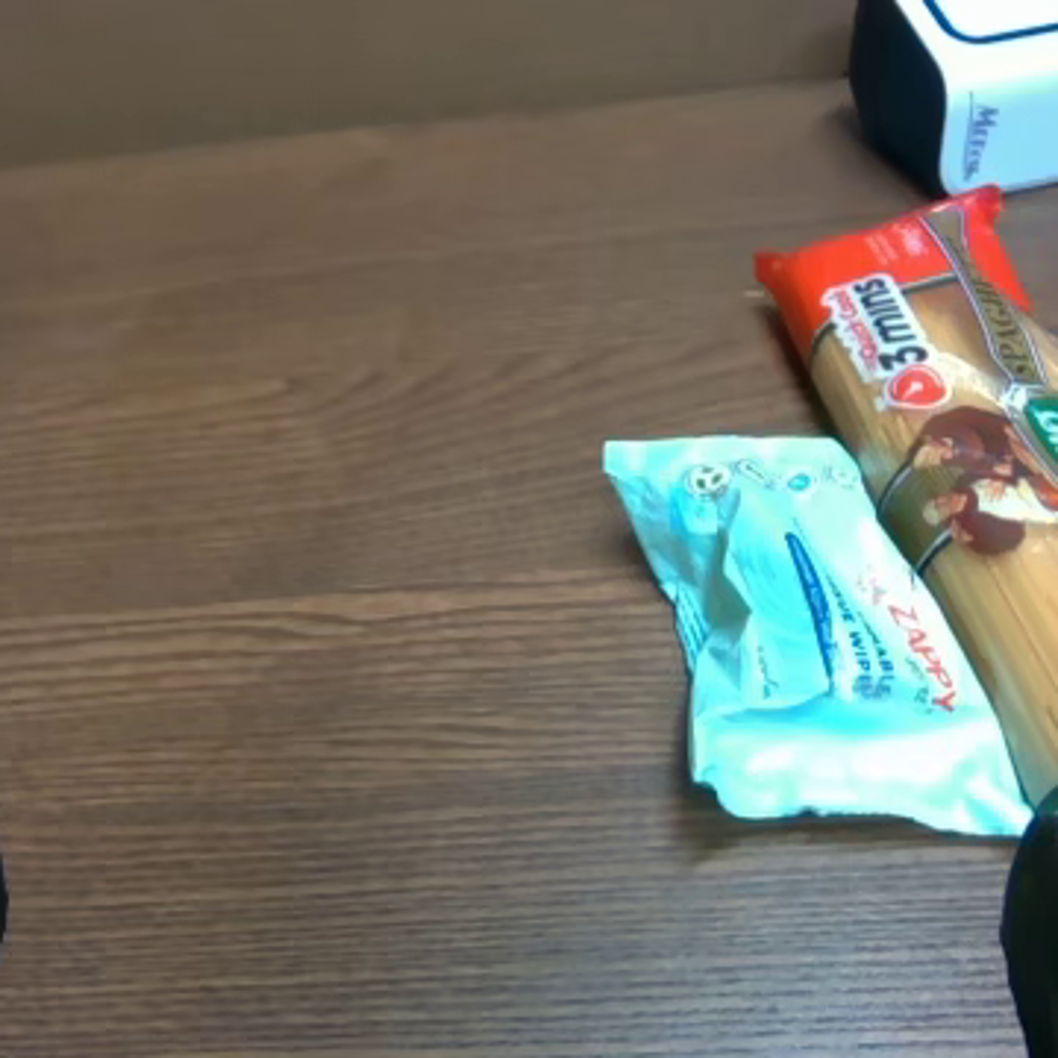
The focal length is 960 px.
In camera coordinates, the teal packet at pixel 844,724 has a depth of 23.3 cm.
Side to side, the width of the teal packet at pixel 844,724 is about 6.8 cm.
